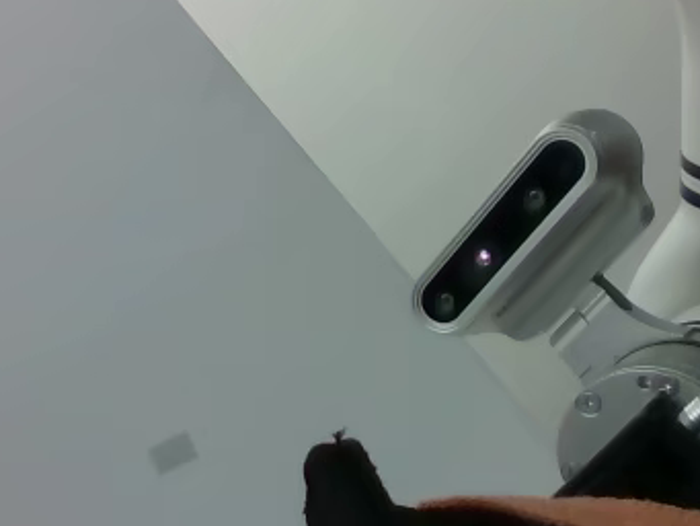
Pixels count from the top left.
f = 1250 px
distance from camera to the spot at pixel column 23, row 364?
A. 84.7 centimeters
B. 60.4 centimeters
A
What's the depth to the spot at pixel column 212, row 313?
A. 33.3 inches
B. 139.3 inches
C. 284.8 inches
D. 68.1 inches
A
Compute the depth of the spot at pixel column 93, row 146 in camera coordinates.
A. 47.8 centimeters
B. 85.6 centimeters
B
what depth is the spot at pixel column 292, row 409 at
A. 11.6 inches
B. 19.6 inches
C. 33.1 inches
C
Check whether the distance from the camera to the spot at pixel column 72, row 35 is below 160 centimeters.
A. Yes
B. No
A
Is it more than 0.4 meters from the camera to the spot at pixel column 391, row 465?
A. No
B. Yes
B
